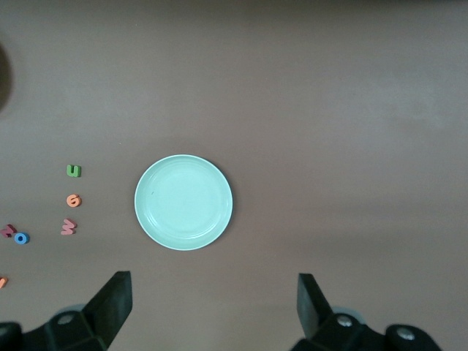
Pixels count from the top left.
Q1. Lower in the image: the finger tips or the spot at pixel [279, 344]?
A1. In the image, the spot at pixel [279, 344] appears lower than the finger tips.

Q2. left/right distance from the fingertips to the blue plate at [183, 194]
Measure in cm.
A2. My estimate is 9.5 cm to the left.

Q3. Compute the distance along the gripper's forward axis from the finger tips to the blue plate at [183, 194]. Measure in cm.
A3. Around 42.9 cm forward.

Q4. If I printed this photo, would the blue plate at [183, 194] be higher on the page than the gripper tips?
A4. Yes.

